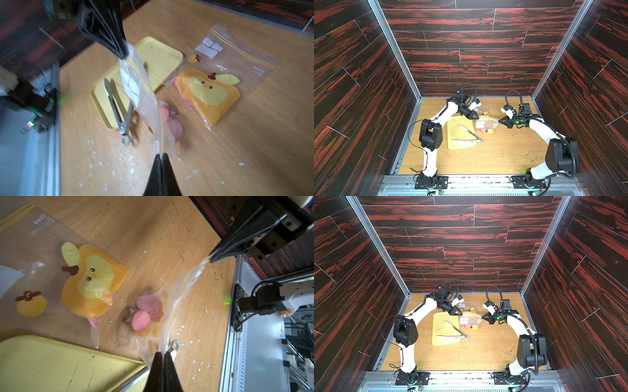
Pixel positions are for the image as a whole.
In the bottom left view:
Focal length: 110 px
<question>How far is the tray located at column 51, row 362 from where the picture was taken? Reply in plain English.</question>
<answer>Looks like 168 millimeters.</answer>
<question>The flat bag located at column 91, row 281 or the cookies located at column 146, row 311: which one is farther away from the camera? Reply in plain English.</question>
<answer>The cookies is more distant.</answer>
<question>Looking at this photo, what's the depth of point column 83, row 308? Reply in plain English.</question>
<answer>Around 172 millimeters.</answer>
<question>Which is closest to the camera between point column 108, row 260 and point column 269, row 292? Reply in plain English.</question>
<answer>Point column 108, row 260.</answer>
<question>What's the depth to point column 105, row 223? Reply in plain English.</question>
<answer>Close to 255 millimeters.</answer>
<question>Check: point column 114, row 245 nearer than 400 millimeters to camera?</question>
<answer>yes</answer>
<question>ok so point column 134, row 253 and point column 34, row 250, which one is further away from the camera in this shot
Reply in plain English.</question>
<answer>That would be point column 134, row 253.</answer>
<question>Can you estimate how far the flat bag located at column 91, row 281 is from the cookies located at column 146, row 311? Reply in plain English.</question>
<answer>Approximately 117 millimeters.</answer>
